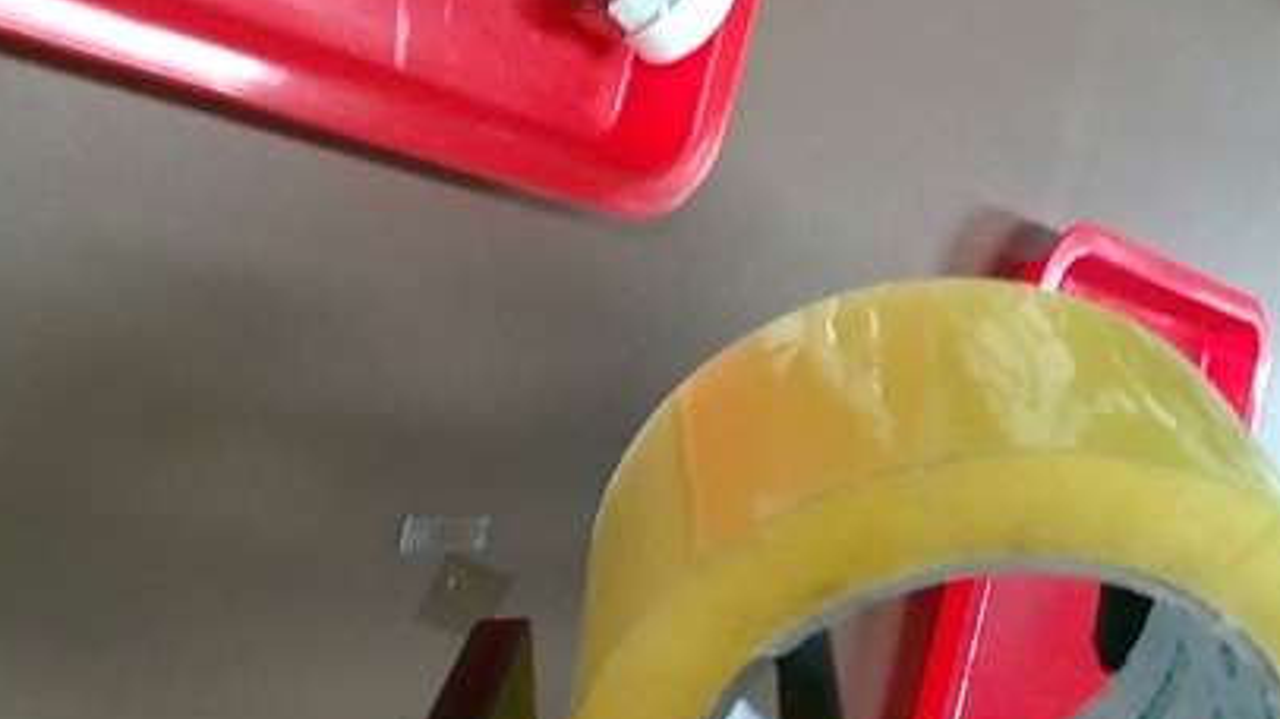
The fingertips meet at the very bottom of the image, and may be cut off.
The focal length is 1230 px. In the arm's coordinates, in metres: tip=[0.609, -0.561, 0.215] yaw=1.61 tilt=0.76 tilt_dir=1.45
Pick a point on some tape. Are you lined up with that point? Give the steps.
Tape: pixel (975, 465)
Where the gripper would land if it went straight down: (655, 686)
Error right in the picture ≈ 0.022 m
Error up in the picture ≈ 0.035 m
Picture right, in the arm's axes = (cos(yaw), sin(yaw)) = (cos(1.61), sin(1.61)) = (-0.039, 0.999)
Picture up, in the arm's axes = (-sin(yaw), cos(yaw)) = (-0.999, -0.039)
Move = error right × picture right + error up × picture up = 0.022 × (-0.039, 0.999) + 0.035 × (-0.999, -0.039) = (-0.036, 0.021) m
Target = tip + move = (0.609, -0.561) + (-0.036, 0.021) = (0.573, -0.540) m
Length of the move = √((-0.036)² + 0.021²) = 0.042 m
Lined up (within 0.02 m)? 0.042 ≥ 0.02, so no
